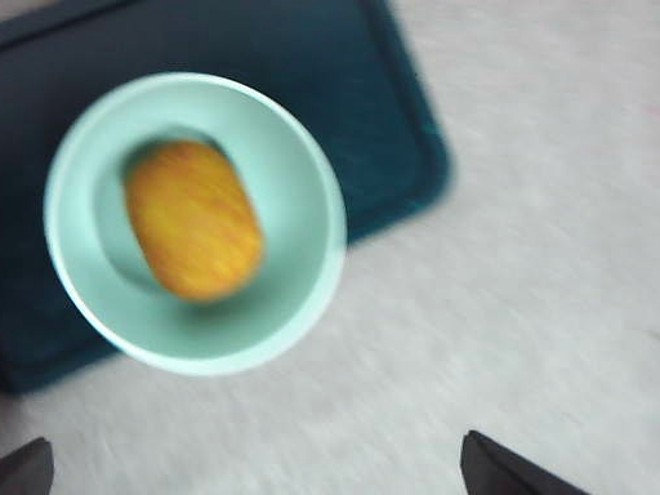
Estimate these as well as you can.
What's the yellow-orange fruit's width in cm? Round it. 5cm
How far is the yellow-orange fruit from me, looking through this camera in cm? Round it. 26cm
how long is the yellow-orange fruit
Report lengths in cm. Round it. 8cm
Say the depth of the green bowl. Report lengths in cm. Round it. 26cm
